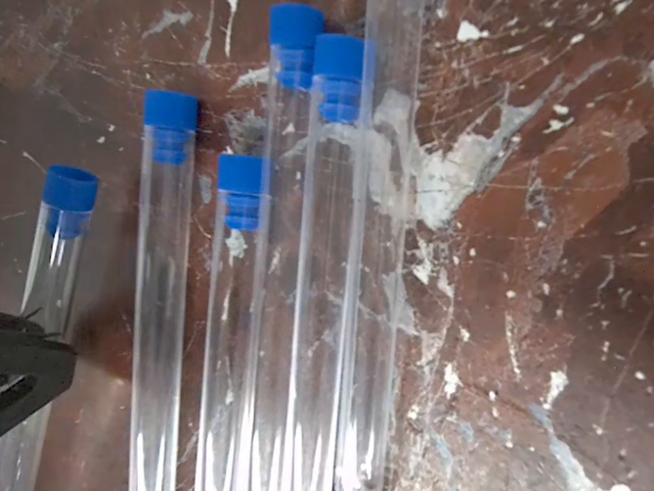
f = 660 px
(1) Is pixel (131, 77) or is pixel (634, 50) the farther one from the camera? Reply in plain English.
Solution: Of pixel (131, 77) and pixel (634, 50), the one farther from the camera is pixel (131, 77).
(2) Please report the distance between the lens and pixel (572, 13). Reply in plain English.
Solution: In this image, the depth of pixel (572, 13) is roughly 159 mm.
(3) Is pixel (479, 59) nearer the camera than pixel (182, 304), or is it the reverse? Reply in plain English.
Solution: Of pixel (479, 59) and pixel (182, 304), the camera is closer to pixel (479, 59).
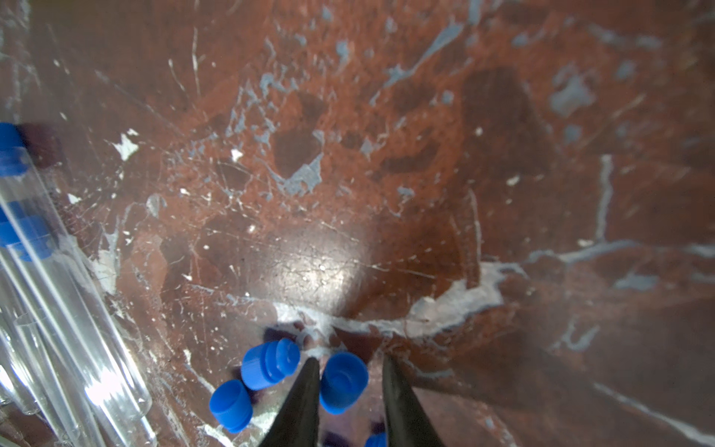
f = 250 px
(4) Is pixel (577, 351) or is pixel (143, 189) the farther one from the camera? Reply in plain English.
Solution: Of pixel (577, 351) and pixel (143, 189), the one farther from the camera is pixel (143, 189).
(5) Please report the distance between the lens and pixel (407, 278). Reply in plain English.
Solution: In this image, the depth of pixel (407, 278) is roughly 82 mm.
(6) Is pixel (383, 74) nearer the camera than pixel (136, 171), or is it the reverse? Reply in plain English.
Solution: Of pixel (383, 74) and pixel (136, 171), the camera is closer to pixel (383, 74).
